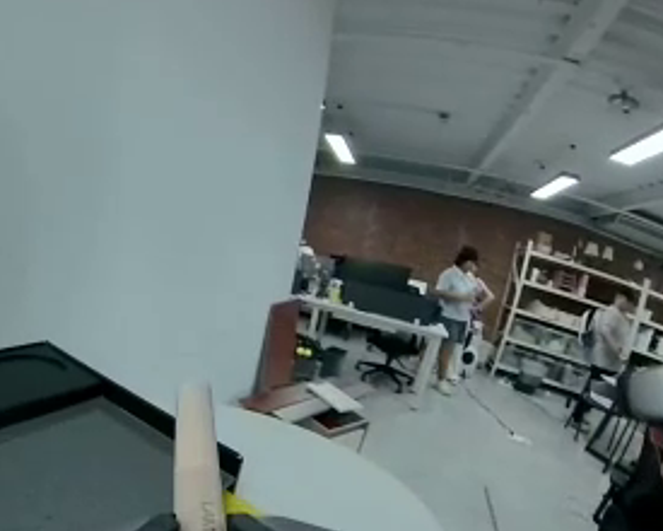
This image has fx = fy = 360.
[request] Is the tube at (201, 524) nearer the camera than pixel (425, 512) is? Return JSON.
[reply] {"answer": true}
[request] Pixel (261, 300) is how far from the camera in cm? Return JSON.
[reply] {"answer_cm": 127.0}
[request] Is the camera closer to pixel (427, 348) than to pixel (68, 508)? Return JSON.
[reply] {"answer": false}
